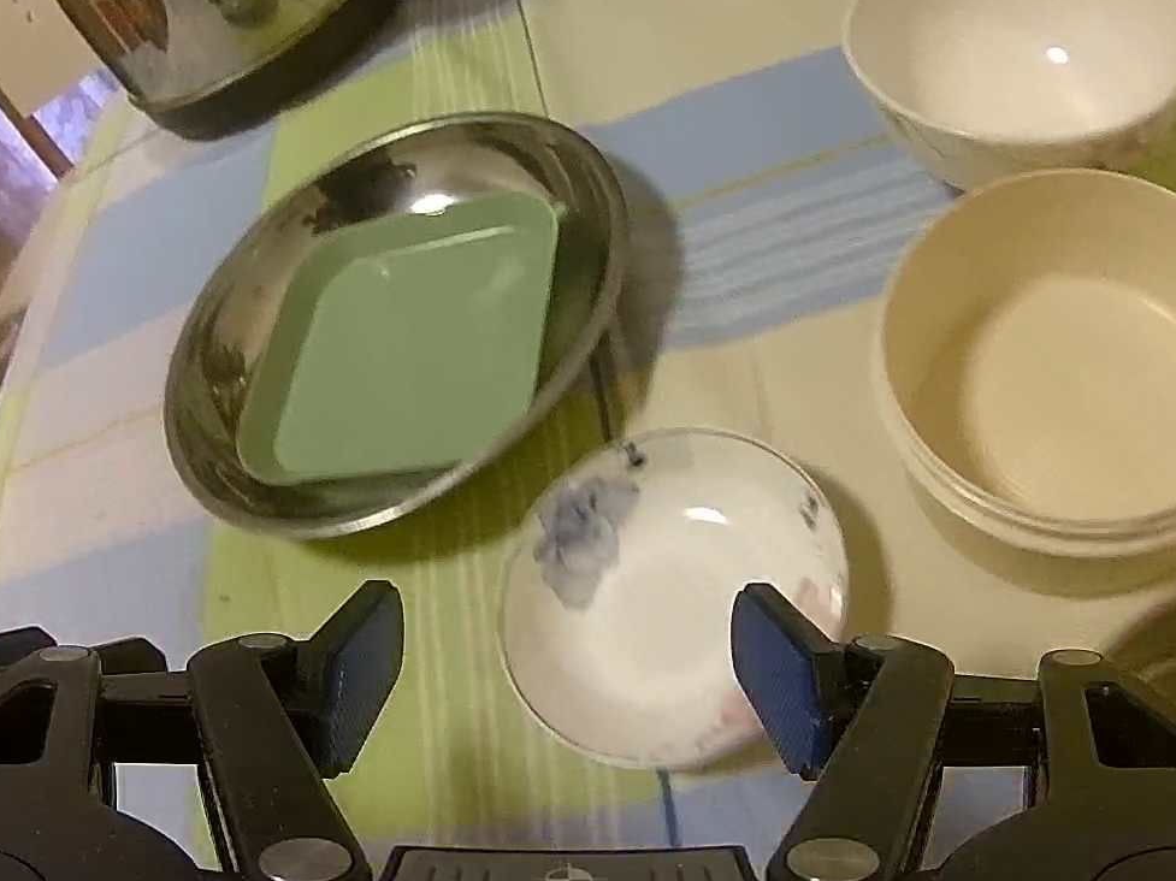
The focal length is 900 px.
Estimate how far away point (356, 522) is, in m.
0.292
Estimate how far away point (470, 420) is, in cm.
33.3
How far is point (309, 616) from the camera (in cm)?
31.8
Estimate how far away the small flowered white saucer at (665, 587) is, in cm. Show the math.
True span ≈ 10.5 cm
Edge pixels: (556, 737), (778, 452)
Apparent span = √((778 - 556)² + (737 - 452)²) = 361 px
Depth = focal length × true span / apparent span = 900 × 10.5 / 361 = 26.2 cm
